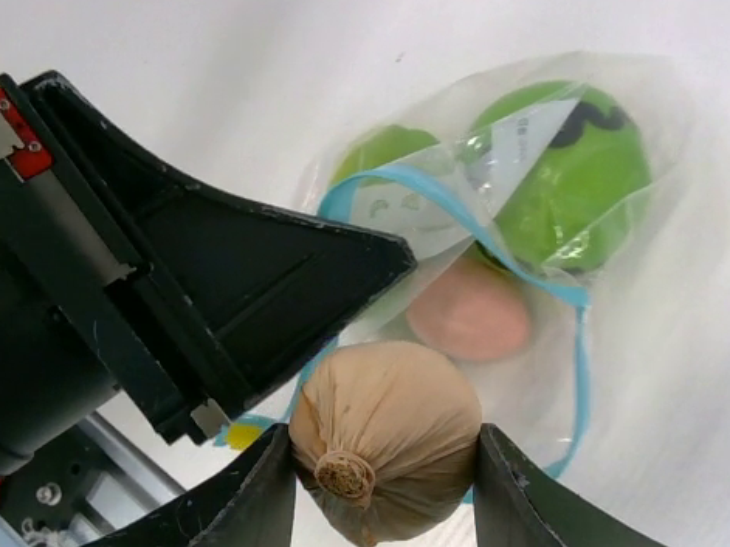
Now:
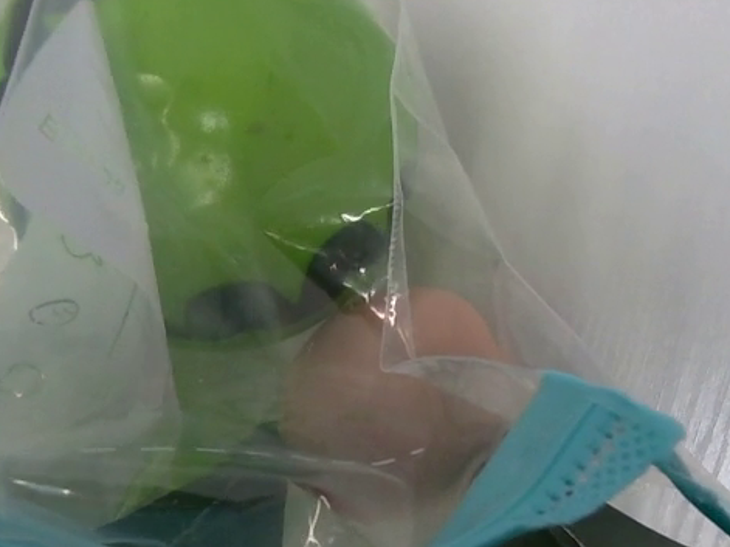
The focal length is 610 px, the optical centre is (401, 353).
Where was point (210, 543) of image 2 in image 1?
on the gripper
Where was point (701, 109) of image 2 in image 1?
out of view
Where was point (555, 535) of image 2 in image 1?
on the gripper
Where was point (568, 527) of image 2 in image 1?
on the gripper
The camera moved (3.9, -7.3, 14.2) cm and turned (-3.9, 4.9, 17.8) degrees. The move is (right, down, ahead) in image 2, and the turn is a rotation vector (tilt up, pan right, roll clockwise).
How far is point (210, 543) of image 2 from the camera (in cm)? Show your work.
Same point in image 1: it moves with the camera, so can't triangulate
Depth by eye ≈ 8.0 cm
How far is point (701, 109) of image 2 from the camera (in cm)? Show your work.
Same point in image 1: out of view, so can't triangulate
Depth by eye ≈ 14.4 cm
